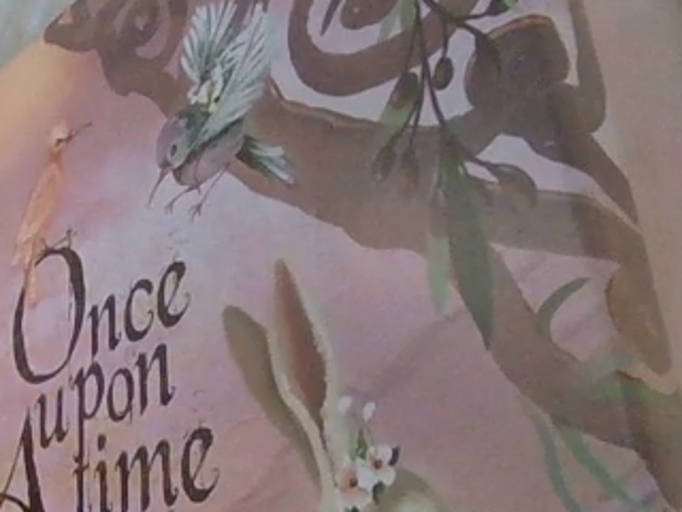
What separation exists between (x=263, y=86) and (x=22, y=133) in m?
0.08

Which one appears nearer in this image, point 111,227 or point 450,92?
point 450,92

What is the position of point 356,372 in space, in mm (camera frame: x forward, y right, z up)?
(106, 2, -15)

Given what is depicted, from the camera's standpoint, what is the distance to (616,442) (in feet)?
0.27

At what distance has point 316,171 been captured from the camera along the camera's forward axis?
0.12 meters

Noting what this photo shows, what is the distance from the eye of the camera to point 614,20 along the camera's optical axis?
120mm

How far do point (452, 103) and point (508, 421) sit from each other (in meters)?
0.04

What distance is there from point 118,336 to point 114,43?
0.06m

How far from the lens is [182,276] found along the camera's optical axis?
13.3 cm

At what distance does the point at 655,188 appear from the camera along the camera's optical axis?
4.33 inches

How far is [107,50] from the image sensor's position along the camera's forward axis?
0.16 meters

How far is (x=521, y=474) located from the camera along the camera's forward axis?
89 mm

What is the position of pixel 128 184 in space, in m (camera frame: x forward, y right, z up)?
(0.149, -0.038, 0.013)

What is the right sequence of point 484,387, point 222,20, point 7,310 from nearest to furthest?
point 484,387, point 222,20, point 7,310

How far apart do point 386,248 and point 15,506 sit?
9.3cm

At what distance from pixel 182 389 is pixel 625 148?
72 millimetres

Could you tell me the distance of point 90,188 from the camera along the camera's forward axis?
15.8 cm

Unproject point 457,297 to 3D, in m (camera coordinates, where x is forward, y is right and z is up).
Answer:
(0.099, 0.013, -0.005)

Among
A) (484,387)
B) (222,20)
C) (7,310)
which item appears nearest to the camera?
(484,387)

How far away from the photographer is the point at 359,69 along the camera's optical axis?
0.12 metres

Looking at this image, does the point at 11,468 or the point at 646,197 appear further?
the point at 11,468

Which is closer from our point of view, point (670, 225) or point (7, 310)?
point (670, 225)
